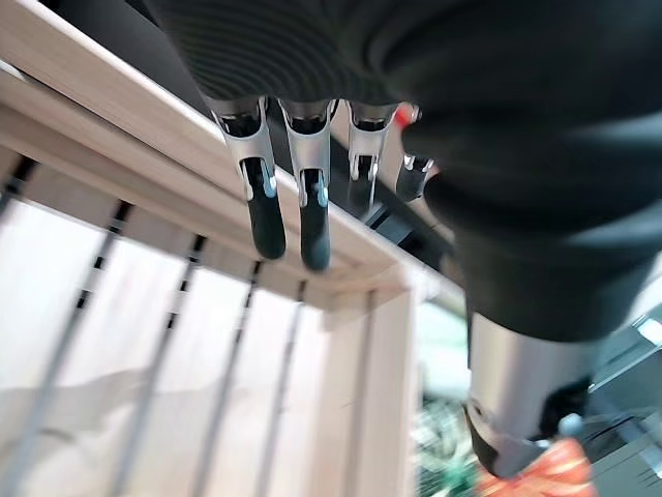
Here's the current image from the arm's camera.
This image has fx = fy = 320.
Between point <39, 72> and point <324, 364>, the lens is nearest to point <39, 72>.
In camera coordinates, point <237, 396> has a depth of 13.4 inches.
Point <6, 406> sits 8.8 inches from the camera.
Point <211, 92> lies at roughly 3.2 inches from the camera.
Point <63, 424> lies at roughly 9.7 inches from the camera.
A string stretched from point <6, 406> to point <124, 440> would measure 3.4 inches.
The distance from the camera to point <124, 440> comes out to 10.7 inches.
